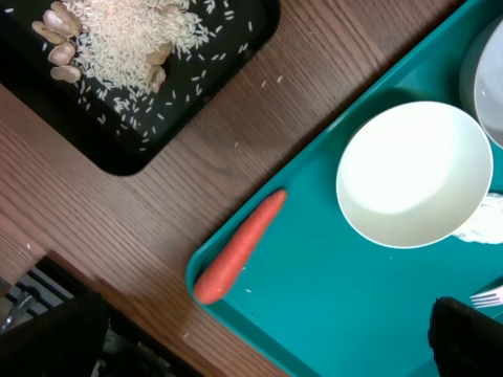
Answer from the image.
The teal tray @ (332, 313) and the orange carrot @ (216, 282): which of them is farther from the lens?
The teal tray.

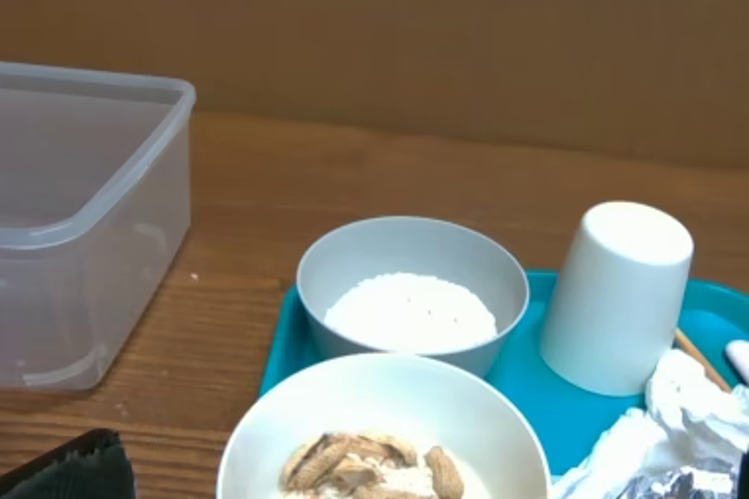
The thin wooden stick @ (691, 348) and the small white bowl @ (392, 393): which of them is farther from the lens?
The thin wooden stick.

